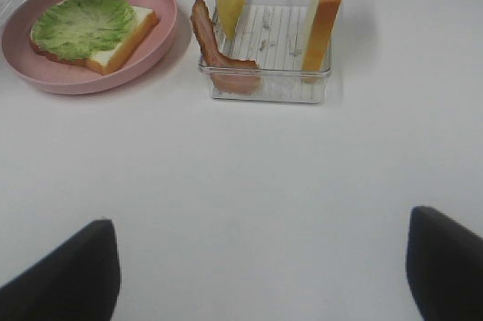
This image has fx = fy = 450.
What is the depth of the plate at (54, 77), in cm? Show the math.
Physical span ≈ 20.0 cm
Edge pixels: (7, 61), (176, 5)
Span in the image = √((176 − 7)² + (61 − 5)²) = 178 px
Depth = focal length × physical span / span in the image = 450 × 20.0 / 178 = 50.6 cm
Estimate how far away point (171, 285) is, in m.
0.360
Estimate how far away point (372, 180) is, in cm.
41.2
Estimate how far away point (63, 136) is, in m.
0.466
